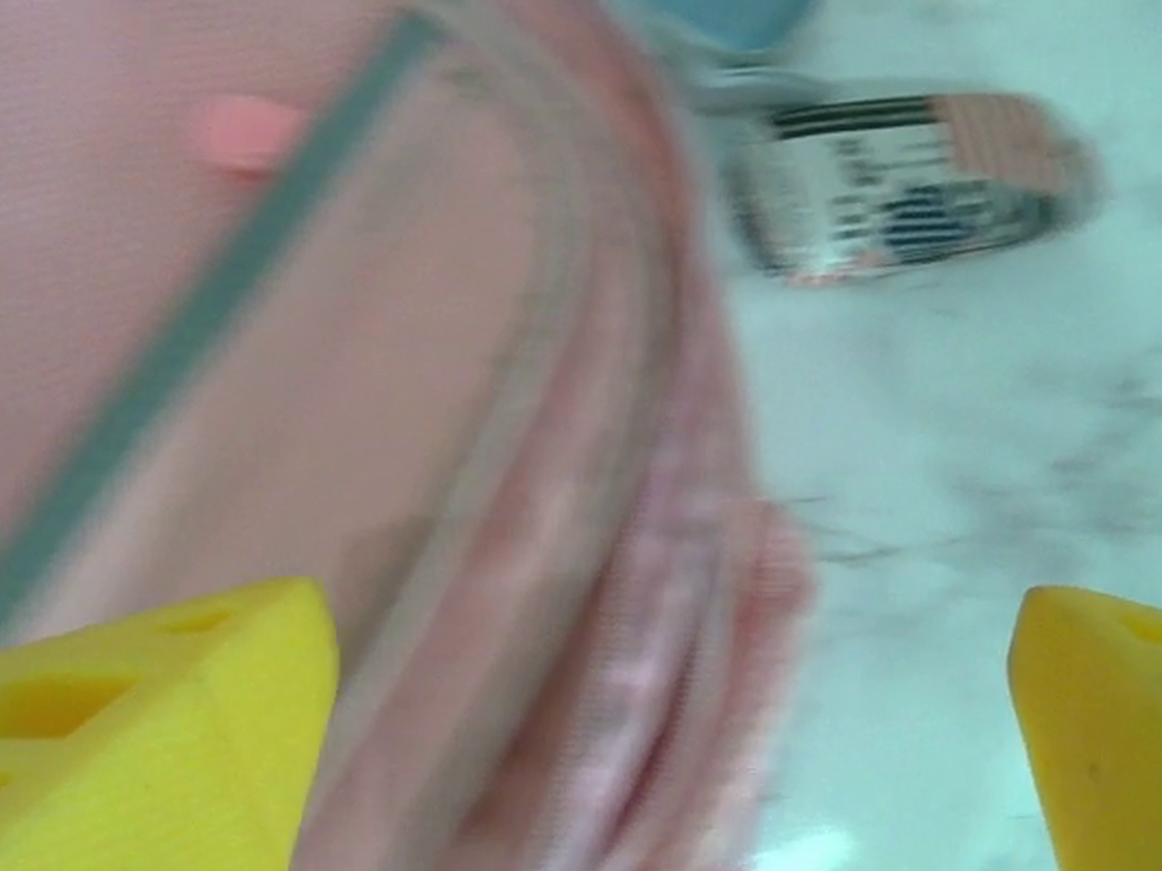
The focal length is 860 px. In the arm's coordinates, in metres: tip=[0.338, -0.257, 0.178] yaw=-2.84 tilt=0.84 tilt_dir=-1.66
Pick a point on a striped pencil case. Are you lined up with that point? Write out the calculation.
Striped pencil case: at (909, 182)
Where the gripper would land if it went straight down: (514, 604)
Gap right in the picture ≈ 0.135 m
Gap up in the picture ≈ 0.136 m
Picture right, in the arm's axes = (cos(yaw), sin(yaw)) = (cos(-2.84), sin(-2.84)) = (-0.955, -0.297)
Picture up, in the arm's axes = (-sin(yaw), cos(yaw)) = (0.297, -0.955)
Move = gap right × picture right + gap up × picture up = 0.135 × (-0.955, -0.297) + 0.136 × (0.297, -0.955) = (-0.089, -0.170) m
Target = tip + move = (0.338, -0.257) + (-0.089, -0.170) = (0.249, -0.427) m
Length of the move = √((-0.089)² + (-0.170)²) = 0.192 m
Lined up (within 0.02 m)? 0.192 ≥ 0.02, so no
